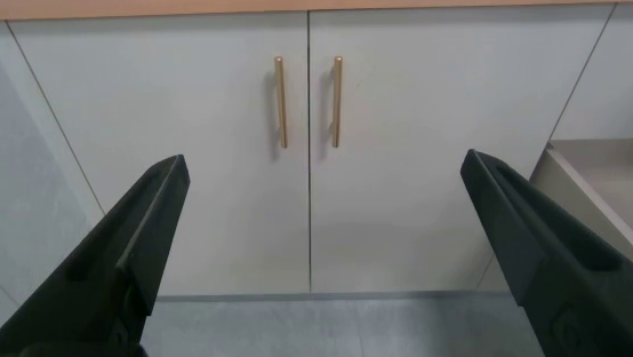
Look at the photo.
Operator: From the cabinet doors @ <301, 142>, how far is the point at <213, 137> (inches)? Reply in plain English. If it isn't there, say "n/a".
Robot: The distance is about 5.3 in.
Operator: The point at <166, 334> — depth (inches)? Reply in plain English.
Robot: 34.0 in.
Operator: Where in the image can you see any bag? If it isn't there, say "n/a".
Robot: n/a
